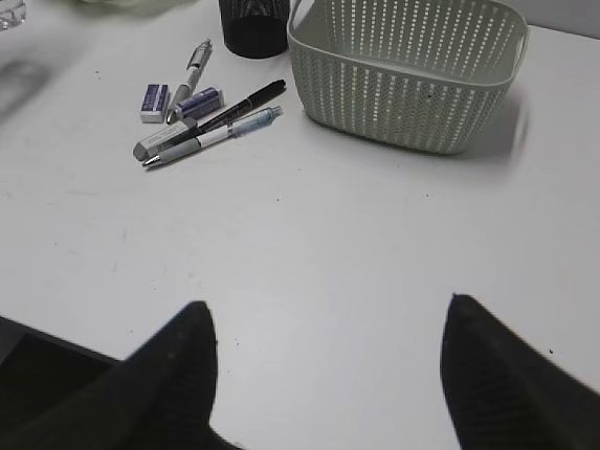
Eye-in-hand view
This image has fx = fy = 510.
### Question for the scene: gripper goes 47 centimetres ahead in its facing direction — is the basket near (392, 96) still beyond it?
No.

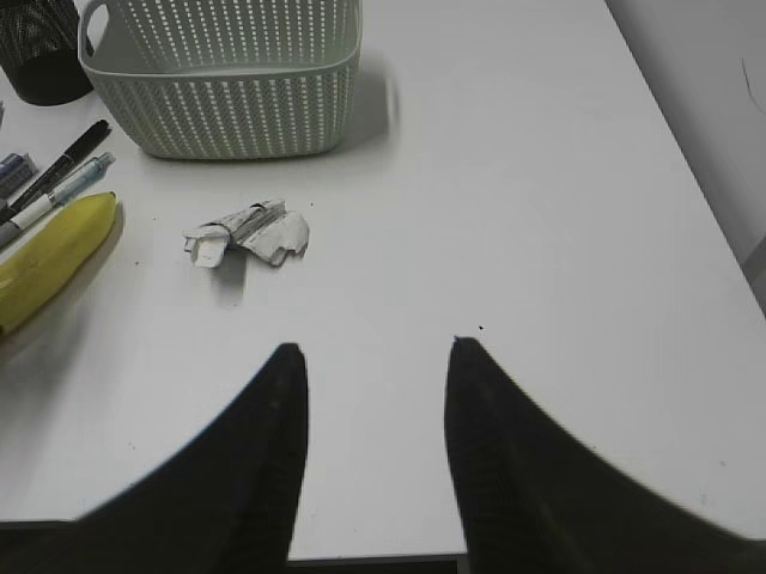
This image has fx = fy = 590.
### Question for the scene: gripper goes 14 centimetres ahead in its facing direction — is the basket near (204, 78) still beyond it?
Yes.

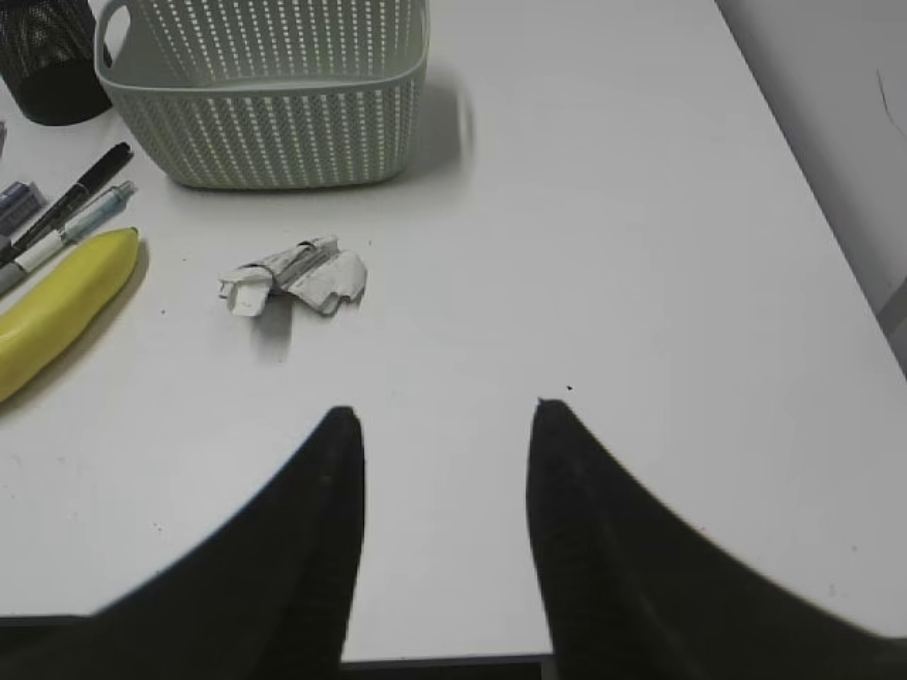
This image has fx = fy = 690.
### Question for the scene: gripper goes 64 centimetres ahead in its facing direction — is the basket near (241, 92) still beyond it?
No.

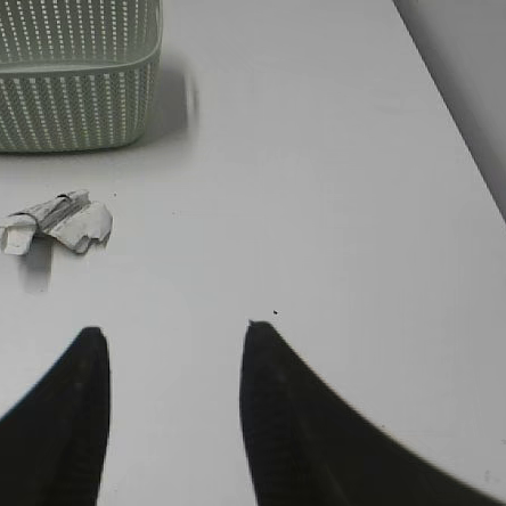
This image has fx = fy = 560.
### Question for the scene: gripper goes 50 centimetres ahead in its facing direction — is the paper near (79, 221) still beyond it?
No.

